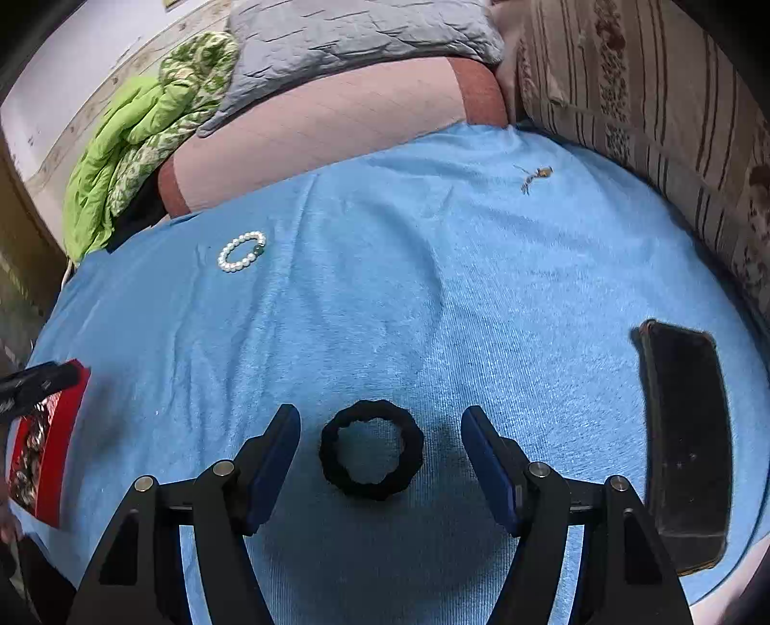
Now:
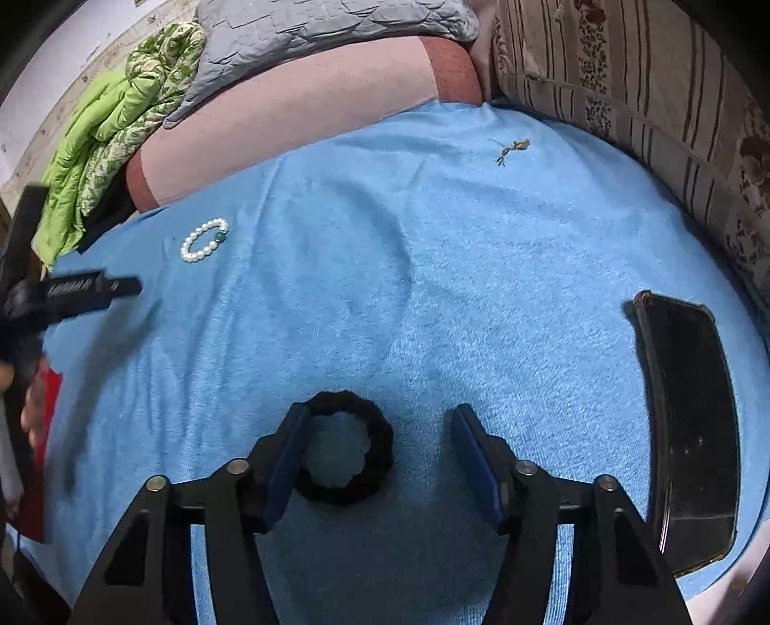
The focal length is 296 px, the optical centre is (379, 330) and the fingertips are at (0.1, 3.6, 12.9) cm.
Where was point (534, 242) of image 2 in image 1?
[553, 271]
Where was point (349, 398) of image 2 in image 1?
[385, 407]
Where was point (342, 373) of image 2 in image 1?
[379, 384]
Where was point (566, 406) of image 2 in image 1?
[573, 420]
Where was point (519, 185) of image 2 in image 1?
[542, 214]
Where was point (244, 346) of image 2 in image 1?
[285, 356]
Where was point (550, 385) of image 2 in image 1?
[560, 402]
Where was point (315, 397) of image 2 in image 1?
[355, 405]
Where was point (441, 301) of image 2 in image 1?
[468, 323]
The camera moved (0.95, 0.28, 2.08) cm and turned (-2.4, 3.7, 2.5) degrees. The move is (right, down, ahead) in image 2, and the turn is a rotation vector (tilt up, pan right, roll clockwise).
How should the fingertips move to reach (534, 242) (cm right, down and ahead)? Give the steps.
In image 1: (553, 271)
Lens distortion: too large to triangulate
Estimated depth ≈ 18.1 cm
Right of the camera ≈ 10.9 cm
Down from the camera ≈ -6.3 cm
From the fingertips = (right, down, depth) - fingertips = (10.9, -6.3, 18.1) - (0.1, 3.6, 12.9) = (10.8, -9.9, 5.2) cm
Is that point where the fingertips would close? no
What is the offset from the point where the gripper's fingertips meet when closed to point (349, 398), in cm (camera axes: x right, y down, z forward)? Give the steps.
In image 1: (385, 407)
Lens distortion: small
With the camera's turn undone = (385, 407) rotated by (2.4, -3.7, -2.5) degrees = (369, 394)
Parallax in x = 369 - 349 = 20 px
Pixels from centre = 369 - 379 = -10 px
Depth = (focal length * move right - pixels from centre * move ahead) / parallax = (296 * 0.95 - (-10) * 2.08) / 20 = (281.2 - (-20.8)) / 20 = 302 / 20 = 15.1 cm
Right of the camera = (x - centre x) * depth / focal length = (349 - 379) * 15.1 / 296 = -1.5 cm
Down from the camera = (y - centre y) * depth / focal length = (398 - 330) * 15.1 / 296 = 3.5 cm
From the fingertips = (right, down, depth) - fingertips = (-1.5, 3.5, 15.1) - (0.1, 3.6, 12.9) = (-1.6, -0.1, 2.2) cm
Is that point where the fingertips would close? no
